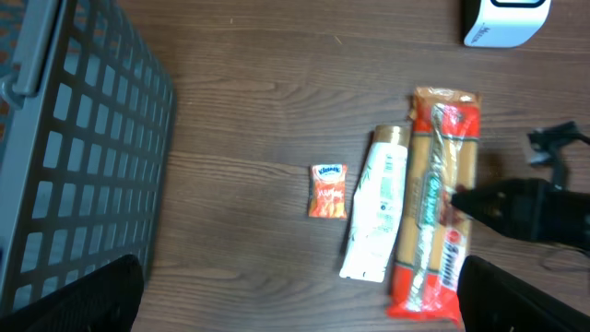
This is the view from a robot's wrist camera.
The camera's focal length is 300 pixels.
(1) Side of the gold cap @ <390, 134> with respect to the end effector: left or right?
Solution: Right!
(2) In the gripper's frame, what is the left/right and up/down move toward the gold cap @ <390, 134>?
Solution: You'd move 12.8 cm right and 6.7 cm down.
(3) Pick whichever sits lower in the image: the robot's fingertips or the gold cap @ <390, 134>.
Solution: The robot's fingertips are lower in the image.
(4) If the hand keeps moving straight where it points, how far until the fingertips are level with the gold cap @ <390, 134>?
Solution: Around 31.5 cm forward.
